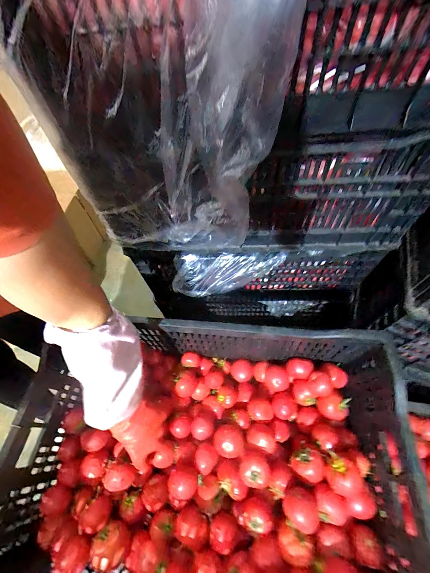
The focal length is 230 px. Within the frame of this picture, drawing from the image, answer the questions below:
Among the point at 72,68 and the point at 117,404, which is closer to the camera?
the point at 72,68

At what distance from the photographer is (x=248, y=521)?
0.359 m

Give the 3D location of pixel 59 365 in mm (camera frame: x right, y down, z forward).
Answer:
(-305, 155, 454)

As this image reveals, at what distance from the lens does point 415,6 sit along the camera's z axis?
0.212 meters

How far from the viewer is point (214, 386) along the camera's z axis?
0.525 meters

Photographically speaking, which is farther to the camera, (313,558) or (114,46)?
(313,558)

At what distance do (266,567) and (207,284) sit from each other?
0.474 metres

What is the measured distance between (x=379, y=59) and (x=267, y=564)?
0.668 m

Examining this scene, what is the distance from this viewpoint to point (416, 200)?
384mm

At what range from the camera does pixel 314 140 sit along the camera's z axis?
0.319 metres

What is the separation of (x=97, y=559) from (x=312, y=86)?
2.367 feet

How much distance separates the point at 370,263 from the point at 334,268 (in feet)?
0.246

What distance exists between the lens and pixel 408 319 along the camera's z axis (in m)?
0.415

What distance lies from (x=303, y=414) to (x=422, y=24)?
56.8cm

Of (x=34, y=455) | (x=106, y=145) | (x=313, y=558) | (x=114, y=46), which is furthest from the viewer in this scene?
(x=34, y=455)

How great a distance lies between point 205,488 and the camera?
40.5 cm

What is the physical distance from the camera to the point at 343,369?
48.1 cm

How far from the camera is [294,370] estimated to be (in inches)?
19.28

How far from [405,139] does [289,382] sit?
46.7cm

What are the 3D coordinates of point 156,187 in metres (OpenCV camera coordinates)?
(-0.081, -0.138, 0.323)

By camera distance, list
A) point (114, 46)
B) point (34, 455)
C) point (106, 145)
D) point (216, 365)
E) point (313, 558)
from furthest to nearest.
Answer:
point (216, 365), point (34, 455), point (313, 558), point (106, 145), point (114, 46)

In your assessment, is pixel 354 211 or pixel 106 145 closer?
pixel 106 145

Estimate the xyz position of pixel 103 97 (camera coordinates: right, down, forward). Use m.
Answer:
(-0.124, -0.211, 0.259)
